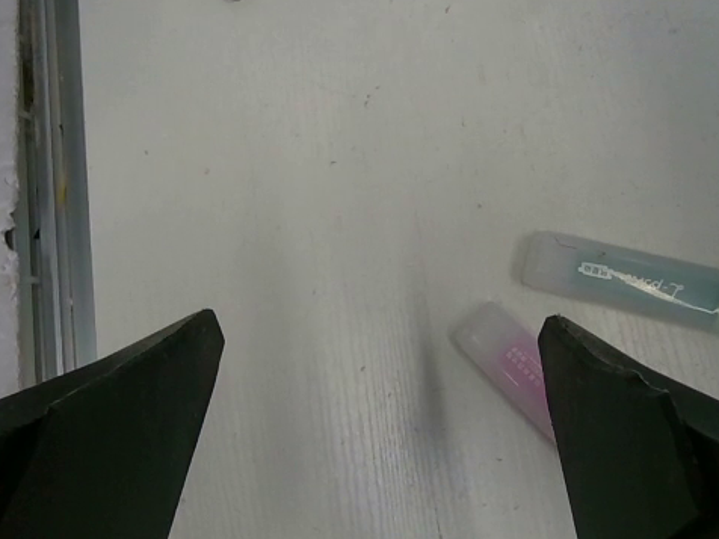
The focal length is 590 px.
Depth estimate for the metal rail at pixel column 49, row 120, please. I need it in cm. Answer in a sentence.

The metal rail at pixel column 49, row 120 sits 34.6 centimetres from the camera.

Range to the green highlighter at pixel column 691, row 293 (cm)? Answer in a sentence.

The depth of the green highlighter at pixel column 691, row 293 is 21.0 centimetres.

Depth reading at point column 351, row 85 (cm)? Answer in a sentence.

The estimated depth of point column 351, row 85 from the camera is 28.1 centimetres.

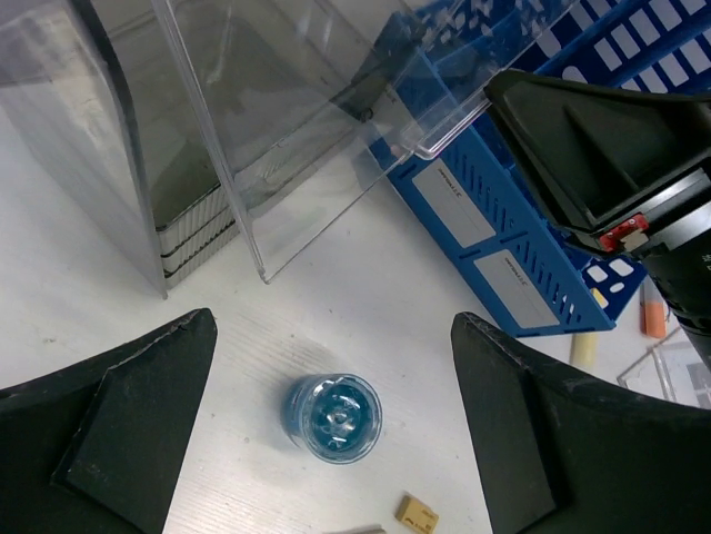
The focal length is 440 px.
Depth estimate for point column 439, row 276, please. I need it in cm. Tell me briefly.

Point column 439, row 276 sits 46.2 centimetres from the camera.

Range to point column 357, row 457 (cm)? Tell me briefly.

The depth of point column 357, row 457 is 31.5 centimetres.

Depth reading at the small blue jar at pixel column 333, row 415 (cm)? Answer in a sentence.

The estimated depth of the small blue jar at pixel column 333, row 415 from the camera is 31.0 centimetres.

